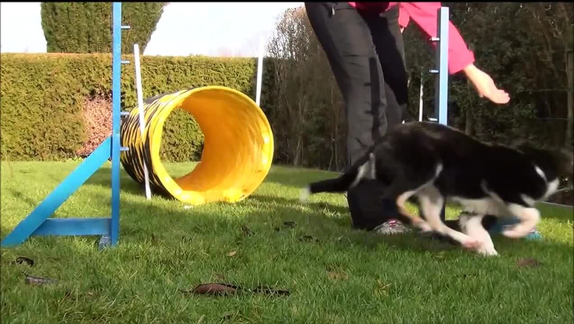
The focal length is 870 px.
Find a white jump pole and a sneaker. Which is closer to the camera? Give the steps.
White jump pole: pixel (140, 113), depth ≈ 437.1 cm
Sneaker: pixel (391, 227), depth ≈ 371.3 cm
Comparison: 371.3 < 437.1
Closer to the camera: sneaker
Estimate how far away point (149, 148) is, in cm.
485.2
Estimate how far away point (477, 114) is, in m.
2.473
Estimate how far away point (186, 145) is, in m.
5.946
